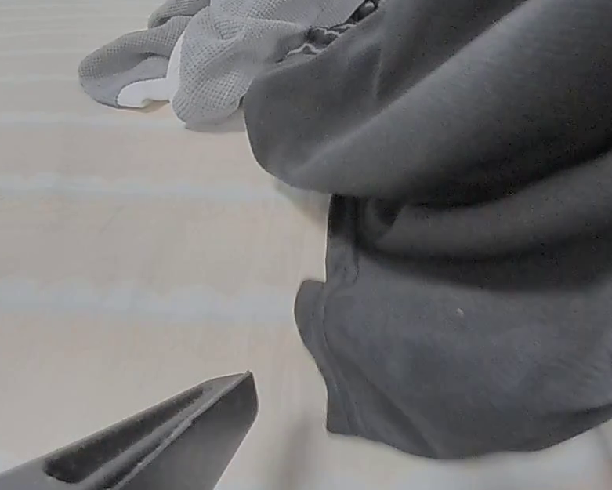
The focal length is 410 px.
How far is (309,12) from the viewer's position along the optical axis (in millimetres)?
286

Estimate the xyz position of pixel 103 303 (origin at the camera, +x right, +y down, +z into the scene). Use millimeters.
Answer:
(-85, 25, 172)

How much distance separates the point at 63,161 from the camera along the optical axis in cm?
24.6

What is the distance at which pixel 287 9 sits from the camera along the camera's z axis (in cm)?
27.3

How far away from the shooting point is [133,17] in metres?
0.50

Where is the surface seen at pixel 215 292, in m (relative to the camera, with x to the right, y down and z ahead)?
(-0.038, 0.020, 0.178)

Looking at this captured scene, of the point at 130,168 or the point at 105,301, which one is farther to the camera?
the point at 130,168

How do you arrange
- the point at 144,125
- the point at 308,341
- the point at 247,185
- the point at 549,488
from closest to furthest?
the point at 549,488 < the point at 308,341 < the point at 247,185 < the point at 144,125

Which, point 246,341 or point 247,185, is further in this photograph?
point 247,185

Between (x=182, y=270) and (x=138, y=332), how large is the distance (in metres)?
0.04

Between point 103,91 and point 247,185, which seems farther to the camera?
point 103,91

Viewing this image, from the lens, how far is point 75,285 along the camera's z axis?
0.18 metres

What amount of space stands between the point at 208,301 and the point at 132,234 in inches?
2.31

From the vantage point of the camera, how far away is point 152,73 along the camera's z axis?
317 millimetres

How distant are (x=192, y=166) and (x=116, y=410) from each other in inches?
5.79

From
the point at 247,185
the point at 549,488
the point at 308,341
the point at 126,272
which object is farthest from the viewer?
the point at 247,185

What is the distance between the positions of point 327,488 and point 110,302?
0.11 metres

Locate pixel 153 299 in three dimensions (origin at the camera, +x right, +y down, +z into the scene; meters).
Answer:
(-0.064, 0.023, 0.174)

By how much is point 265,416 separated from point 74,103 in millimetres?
287

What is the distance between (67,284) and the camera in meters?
0.18

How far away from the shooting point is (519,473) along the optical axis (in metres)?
0.11

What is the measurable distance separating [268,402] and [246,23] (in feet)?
0.75

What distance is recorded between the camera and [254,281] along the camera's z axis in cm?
18.1
